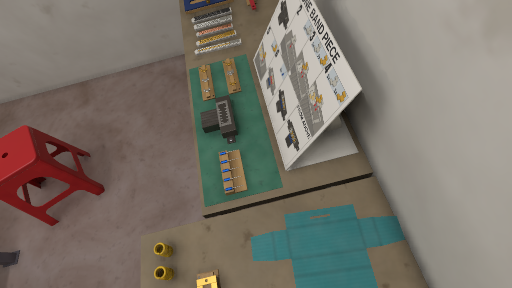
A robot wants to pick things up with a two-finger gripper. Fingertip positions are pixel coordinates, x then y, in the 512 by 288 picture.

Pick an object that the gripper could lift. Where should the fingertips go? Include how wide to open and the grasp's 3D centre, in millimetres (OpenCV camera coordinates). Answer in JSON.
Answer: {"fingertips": [[161, 261], [169, 240]], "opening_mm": 47, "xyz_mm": [-210, 247, 632]}

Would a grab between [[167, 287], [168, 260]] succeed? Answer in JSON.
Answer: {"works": true}

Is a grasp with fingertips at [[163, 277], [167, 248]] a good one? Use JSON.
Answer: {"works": false, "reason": "finger_hits_object"}

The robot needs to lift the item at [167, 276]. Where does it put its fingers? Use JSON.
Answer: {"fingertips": [[162, 285], [169, 262]]}

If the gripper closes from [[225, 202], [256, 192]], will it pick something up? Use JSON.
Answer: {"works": false, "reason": "misses"}

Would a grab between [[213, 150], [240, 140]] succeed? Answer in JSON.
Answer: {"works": false, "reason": "misses"}

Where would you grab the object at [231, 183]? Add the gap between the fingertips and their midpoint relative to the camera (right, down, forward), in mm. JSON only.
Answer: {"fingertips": [[221, 177], [246, 170]], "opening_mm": 69, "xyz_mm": [-59, 80, 716]}

